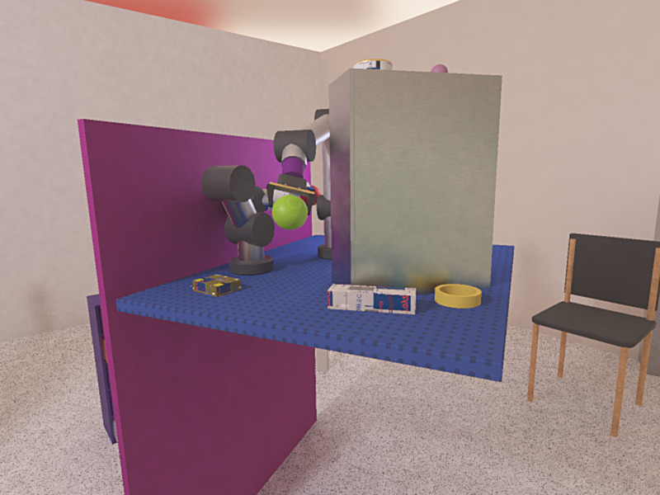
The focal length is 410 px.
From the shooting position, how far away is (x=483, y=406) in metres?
2.11

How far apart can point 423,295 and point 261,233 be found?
0.47 m

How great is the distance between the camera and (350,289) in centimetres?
82.8

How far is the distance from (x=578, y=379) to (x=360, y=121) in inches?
90.84

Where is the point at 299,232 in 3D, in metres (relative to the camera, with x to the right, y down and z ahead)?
(-0.131, -0.065, 1.725)

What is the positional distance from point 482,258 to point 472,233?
6.6 centimetres

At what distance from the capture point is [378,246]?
0.87m

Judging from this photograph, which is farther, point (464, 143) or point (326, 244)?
point (326, 244)

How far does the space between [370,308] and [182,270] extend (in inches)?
23.17

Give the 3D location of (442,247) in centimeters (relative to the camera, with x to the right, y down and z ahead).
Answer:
(25.2, -0.1, 91.2)

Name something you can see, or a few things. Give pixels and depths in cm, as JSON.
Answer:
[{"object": "box", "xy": [372, 299], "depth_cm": 80.9}]

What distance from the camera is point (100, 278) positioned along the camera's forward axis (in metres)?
0.92

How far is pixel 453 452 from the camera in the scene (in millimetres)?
1768

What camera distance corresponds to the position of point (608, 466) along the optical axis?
1670mm

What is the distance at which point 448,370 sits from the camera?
0.62m

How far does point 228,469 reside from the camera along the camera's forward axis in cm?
138.1

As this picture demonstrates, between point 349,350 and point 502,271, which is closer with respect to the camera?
point 349,350
